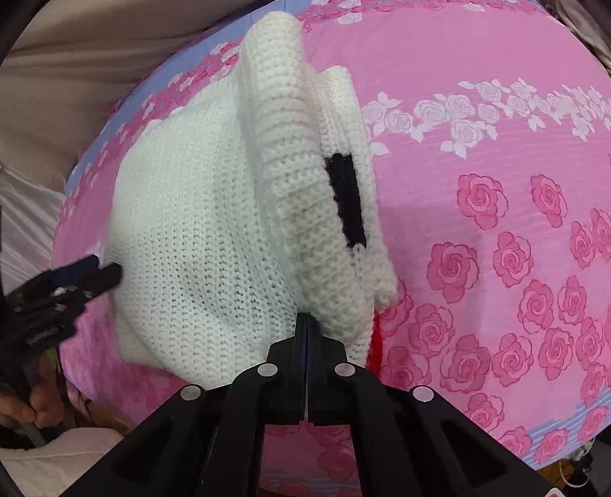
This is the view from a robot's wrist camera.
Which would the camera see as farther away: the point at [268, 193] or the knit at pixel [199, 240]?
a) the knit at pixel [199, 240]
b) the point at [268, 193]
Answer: a)
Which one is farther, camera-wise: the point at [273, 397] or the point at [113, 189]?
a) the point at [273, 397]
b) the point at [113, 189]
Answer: b)
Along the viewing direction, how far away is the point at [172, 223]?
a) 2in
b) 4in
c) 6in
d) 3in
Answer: c)
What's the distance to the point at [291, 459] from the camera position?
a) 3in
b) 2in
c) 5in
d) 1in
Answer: c)
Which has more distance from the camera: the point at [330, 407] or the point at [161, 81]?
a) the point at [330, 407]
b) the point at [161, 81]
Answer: b)
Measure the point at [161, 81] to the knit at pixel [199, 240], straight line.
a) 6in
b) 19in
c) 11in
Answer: b)
